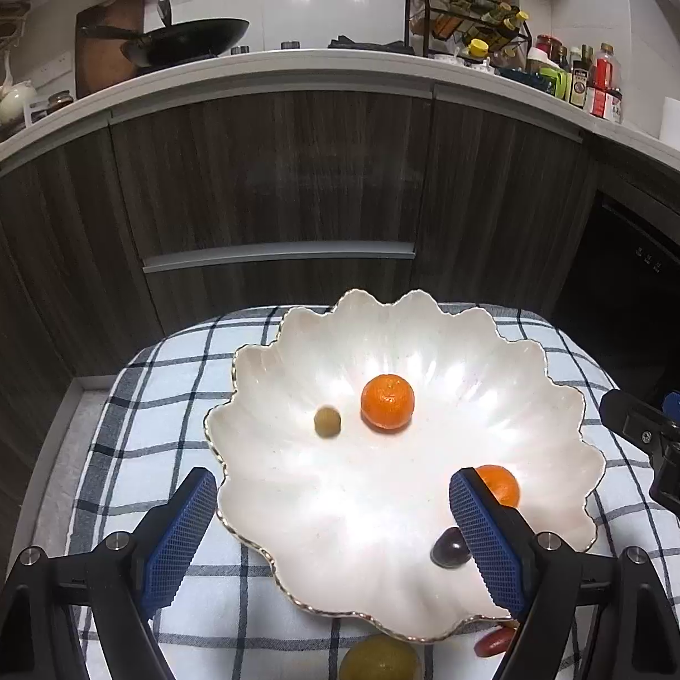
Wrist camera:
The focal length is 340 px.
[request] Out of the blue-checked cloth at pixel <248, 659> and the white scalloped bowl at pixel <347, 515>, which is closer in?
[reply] The blue-checked cloth.
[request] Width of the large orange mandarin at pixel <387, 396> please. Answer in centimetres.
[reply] 4.3 centimetres.
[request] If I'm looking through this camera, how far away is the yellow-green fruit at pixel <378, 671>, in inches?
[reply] 5.2 inches.
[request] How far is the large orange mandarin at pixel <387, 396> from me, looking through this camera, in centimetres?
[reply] 26.5 centimetres.
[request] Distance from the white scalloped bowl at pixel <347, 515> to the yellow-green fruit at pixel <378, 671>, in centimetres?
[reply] 11.6 centimetres.
